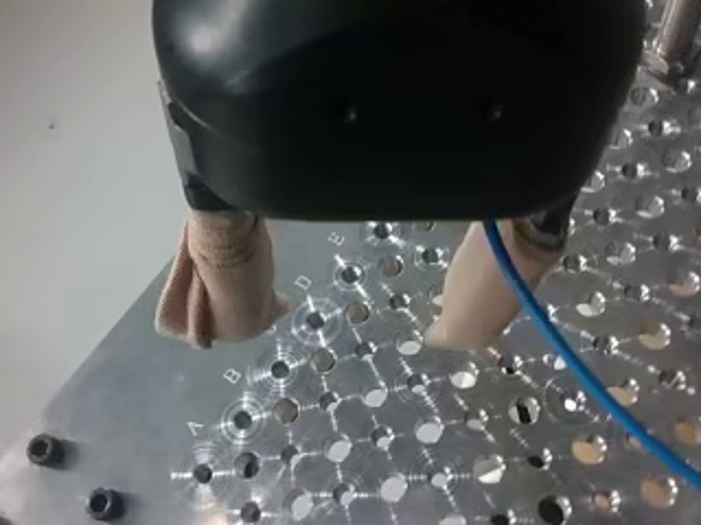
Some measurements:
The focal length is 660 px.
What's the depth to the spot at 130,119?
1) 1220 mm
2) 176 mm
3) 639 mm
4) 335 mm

1

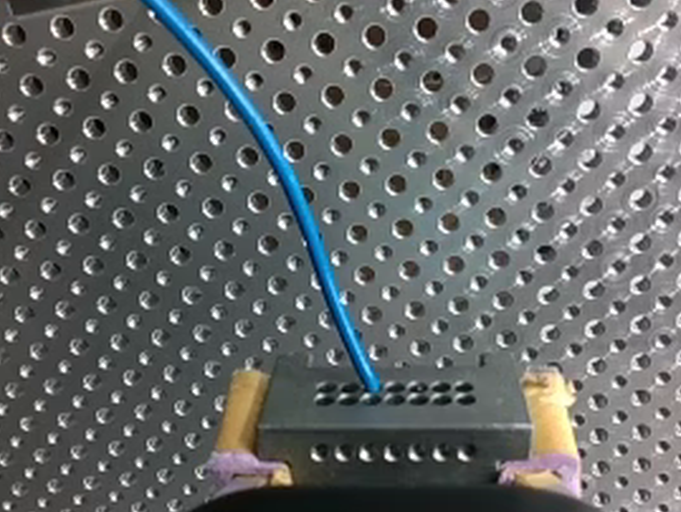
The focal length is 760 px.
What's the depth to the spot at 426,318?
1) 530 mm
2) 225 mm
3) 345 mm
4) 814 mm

3

